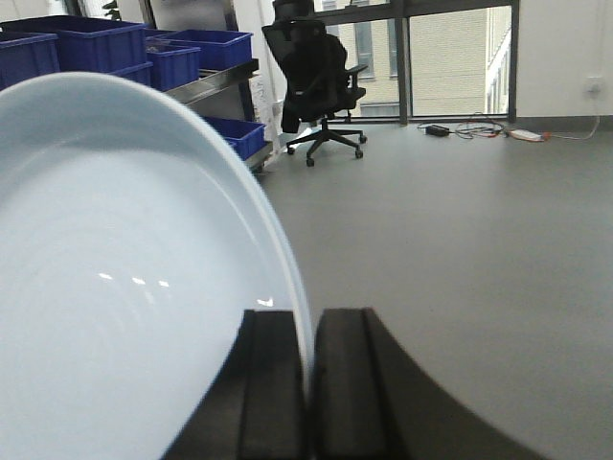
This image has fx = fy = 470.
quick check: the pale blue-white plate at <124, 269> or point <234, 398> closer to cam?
Point <234, 398>
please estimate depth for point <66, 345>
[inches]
6.9 in
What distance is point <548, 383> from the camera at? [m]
1.329 m
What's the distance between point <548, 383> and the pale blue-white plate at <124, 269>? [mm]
1442 mm
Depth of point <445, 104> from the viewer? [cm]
377.8 cm
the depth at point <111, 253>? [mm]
168 mm
